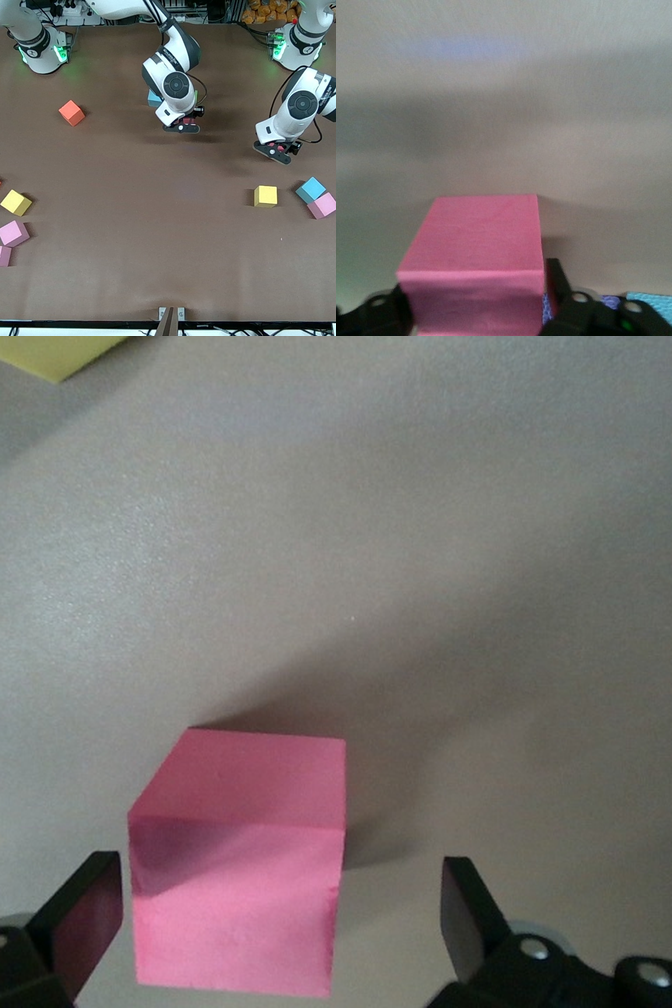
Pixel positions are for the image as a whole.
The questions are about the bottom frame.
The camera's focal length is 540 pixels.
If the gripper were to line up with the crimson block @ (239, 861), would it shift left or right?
left

